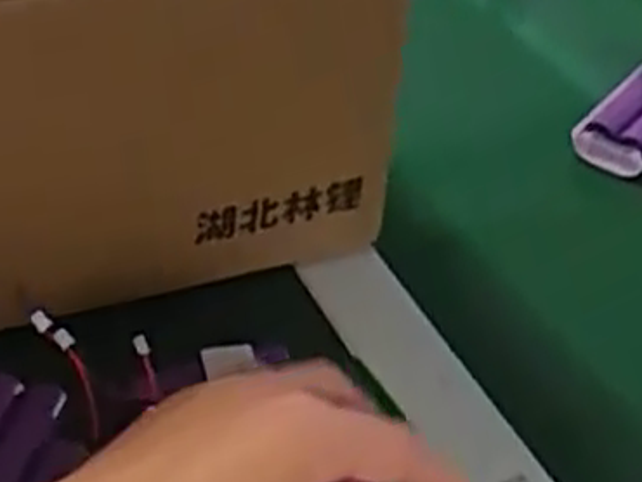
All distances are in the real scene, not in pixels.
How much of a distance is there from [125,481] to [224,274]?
0.728 feet

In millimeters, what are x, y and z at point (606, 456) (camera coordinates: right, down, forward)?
(147, 113, 639)

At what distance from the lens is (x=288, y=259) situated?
53.0 centimetres

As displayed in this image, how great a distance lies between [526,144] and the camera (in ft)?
3.010

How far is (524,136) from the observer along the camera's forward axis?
0.914 meters

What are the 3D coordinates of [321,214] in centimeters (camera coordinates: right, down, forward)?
(0.0, -1.2, 52.5)

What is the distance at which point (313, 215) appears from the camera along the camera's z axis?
522 mm

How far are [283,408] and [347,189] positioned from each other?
220mm

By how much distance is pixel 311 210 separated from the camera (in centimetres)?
52.1

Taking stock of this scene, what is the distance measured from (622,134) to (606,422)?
152mm

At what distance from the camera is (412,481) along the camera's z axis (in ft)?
1.111

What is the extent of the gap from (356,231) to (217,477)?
251 mm

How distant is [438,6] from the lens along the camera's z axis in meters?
0.872

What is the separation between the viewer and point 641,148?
2.122ft

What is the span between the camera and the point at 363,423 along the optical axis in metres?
0.327

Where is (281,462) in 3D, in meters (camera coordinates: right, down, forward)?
(-0.010, 0.058, 0.309)
